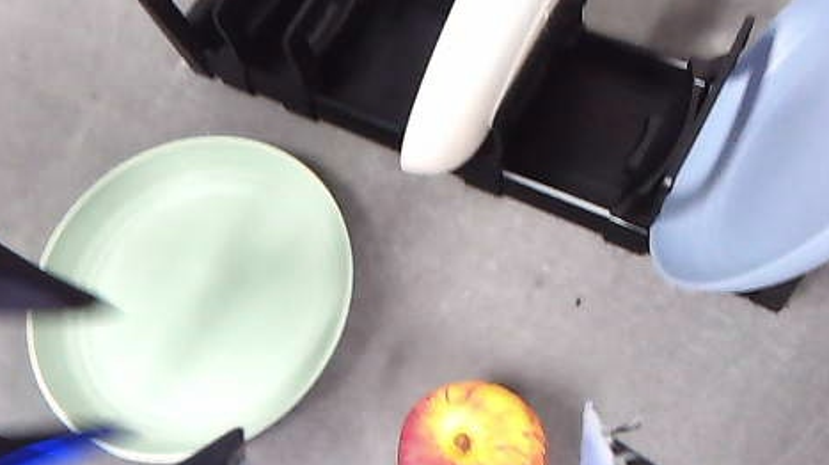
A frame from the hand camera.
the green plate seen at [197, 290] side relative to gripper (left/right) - left
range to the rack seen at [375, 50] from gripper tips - 426 millimetres
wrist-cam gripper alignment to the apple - right 25 millimetres and down 127 millimetres
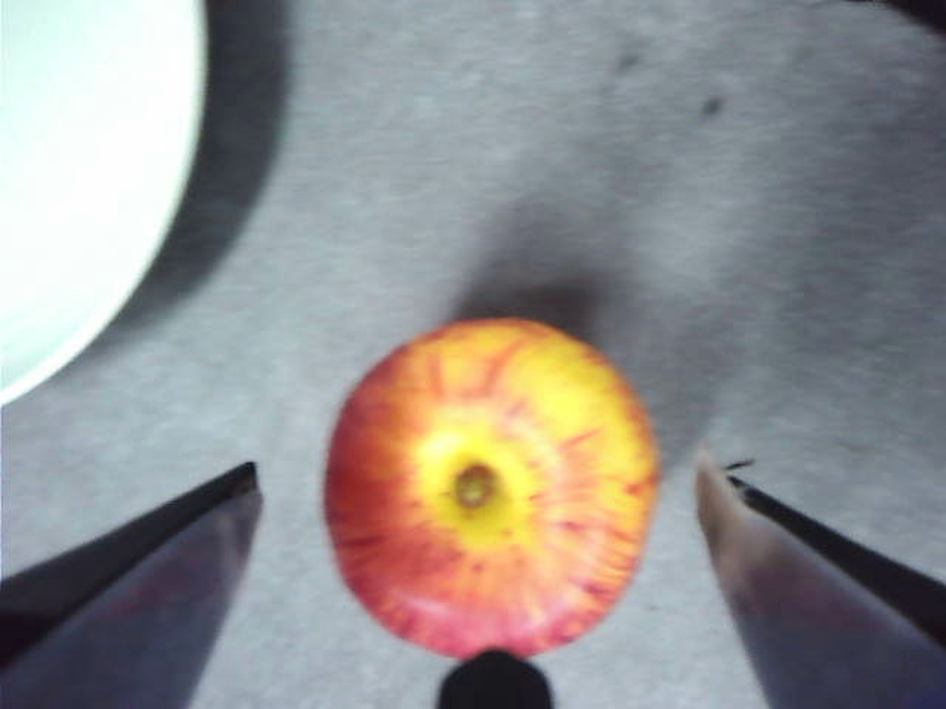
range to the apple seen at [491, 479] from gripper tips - 7 millimetres
